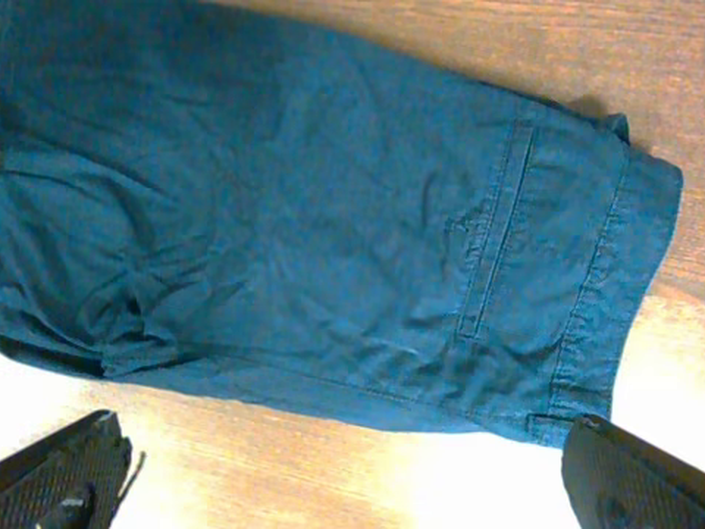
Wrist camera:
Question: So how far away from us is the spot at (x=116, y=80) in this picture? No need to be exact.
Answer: 37 cm

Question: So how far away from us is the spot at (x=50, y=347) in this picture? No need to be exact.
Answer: 36 cm

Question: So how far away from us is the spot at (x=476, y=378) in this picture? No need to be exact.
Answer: 33 cm

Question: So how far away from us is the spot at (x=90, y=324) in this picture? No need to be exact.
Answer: 36 cm

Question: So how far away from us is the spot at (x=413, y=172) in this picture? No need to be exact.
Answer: 34 cm

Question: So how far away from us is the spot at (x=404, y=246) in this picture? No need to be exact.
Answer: 34 cm

